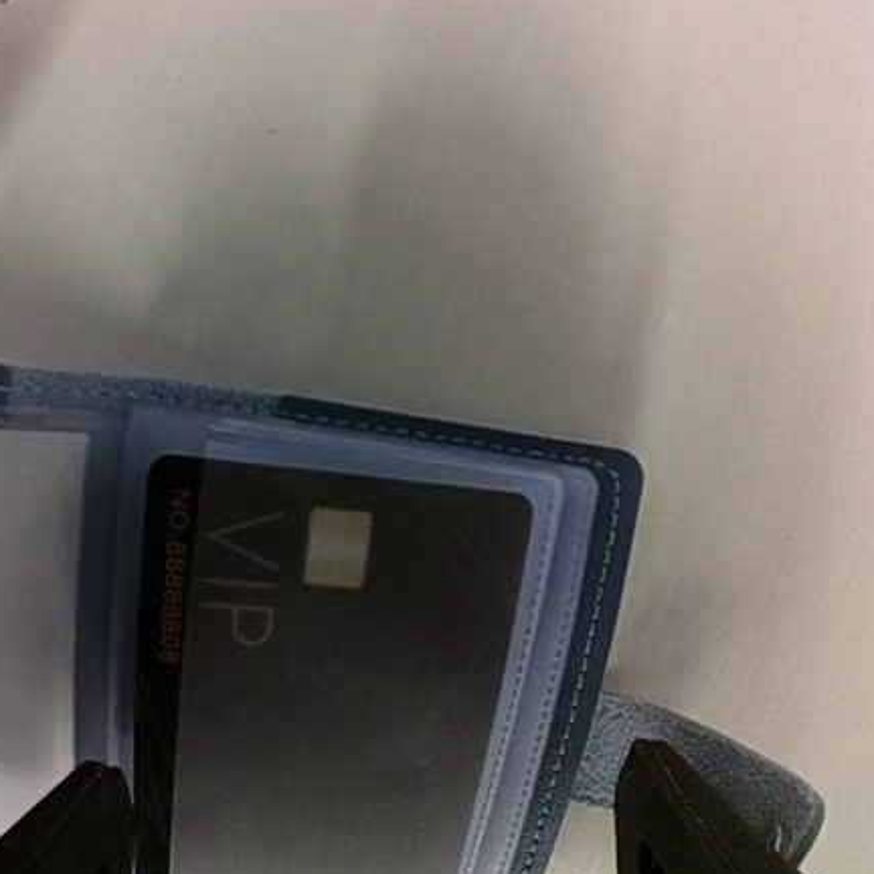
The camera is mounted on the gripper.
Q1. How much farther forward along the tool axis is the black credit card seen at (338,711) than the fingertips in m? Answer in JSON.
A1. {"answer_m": 0.014}

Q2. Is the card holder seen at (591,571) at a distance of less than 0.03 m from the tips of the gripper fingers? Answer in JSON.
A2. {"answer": false}

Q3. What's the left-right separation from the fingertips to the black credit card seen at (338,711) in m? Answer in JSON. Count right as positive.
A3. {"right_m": -0.003}

